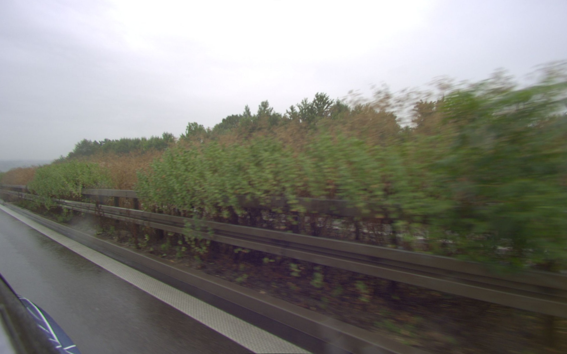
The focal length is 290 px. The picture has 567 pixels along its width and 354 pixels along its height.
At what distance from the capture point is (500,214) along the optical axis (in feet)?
7.12

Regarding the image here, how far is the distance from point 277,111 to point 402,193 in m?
1.73

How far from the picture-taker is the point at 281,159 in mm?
4099

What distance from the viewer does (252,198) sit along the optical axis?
4.12m

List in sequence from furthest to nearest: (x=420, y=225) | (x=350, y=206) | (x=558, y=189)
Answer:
(x=350, y=206) > (x=420, y=225) > (x=558, y=189)

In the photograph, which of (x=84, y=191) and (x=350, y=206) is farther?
(x=84, y=191)

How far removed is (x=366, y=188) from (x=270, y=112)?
1788mm

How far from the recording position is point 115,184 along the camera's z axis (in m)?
9.02

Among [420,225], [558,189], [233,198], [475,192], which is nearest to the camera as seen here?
[558,189]

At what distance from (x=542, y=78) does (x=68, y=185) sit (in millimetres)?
11654

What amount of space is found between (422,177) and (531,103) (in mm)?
899

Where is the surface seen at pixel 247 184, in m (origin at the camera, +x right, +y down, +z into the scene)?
(-0.44, 0.12, 4.11)

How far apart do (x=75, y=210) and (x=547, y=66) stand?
11.9 meters

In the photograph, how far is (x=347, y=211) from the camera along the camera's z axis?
10.3ft

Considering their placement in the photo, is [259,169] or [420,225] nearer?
[420,225]

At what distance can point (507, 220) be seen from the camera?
7.16ft

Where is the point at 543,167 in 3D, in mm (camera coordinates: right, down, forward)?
(1750, -55, 1953)

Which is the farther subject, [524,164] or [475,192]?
[475,192]

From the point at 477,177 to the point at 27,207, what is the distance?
19553 millimetres

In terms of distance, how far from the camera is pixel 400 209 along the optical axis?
2.68 meters

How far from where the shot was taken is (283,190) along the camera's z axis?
3667 mm

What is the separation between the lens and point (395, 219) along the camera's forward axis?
275 cm

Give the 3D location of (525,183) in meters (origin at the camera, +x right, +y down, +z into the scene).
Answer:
(1.72, 0.05, 2.05)
